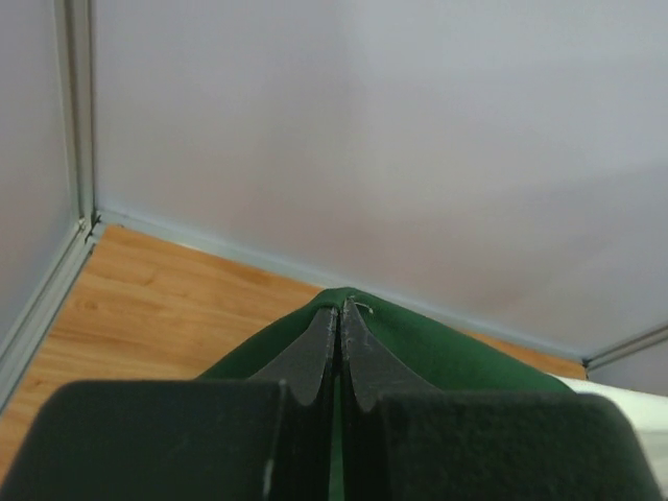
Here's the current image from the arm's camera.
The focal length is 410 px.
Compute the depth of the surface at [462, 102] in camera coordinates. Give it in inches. About 20.5 inches.
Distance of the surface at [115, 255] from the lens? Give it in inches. About 26.0 inches.
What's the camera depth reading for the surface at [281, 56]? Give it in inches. About 19.1 inches.
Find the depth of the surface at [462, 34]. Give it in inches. About 18.0 inches.
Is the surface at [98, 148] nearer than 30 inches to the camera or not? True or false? True.
